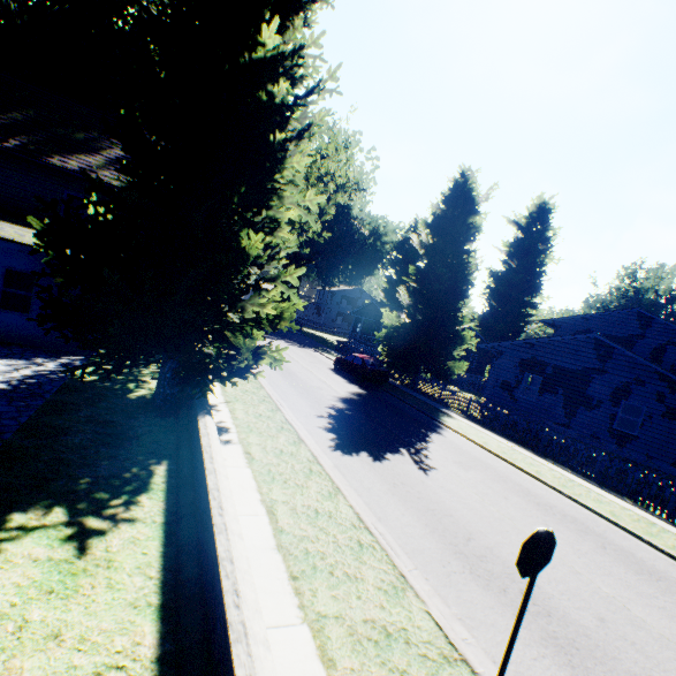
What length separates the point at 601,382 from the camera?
2040 cm

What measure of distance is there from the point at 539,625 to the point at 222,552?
5.19m

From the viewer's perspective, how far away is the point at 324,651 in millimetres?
4214

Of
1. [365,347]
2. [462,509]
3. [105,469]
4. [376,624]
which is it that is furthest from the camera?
[365,347]

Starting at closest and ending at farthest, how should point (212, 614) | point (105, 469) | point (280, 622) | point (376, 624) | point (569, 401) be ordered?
point (212, 614)
point (280, 622)
point (376, 624)
point (105, 469)
point (569, 401)

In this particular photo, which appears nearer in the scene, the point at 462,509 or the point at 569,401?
the point at 462,509

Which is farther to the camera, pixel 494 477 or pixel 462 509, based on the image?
pixel 494 477

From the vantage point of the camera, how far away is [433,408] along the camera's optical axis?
21456 millimetres

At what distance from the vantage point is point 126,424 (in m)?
8.86

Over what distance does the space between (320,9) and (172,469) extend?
13428 mm

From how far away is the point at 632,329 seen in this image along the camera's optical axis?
27798 mm

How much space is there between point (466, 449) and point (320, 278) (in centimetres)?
4854

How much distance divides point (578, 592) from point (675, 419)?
16352 millimetres

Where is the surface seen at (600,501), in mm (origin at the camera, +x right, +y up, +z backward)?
(8979, -5607, -12571)

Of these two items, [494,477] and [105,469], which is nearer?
[105,469]

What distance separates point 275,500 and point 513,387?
67.5 ft

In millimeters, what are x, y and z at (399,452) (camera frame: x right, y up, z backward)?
(2047, -3838, -12307)

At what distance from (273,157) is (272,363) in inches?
218

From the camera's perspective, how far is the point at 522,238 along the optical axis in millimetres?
47613

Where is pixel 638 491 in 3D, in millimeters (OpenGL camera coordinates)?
(11132, -5689, -13633)

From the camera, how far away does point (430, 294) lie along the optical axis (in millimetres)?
25657

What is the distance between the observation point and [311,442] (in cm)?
1102

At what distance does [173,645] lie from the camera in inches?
154
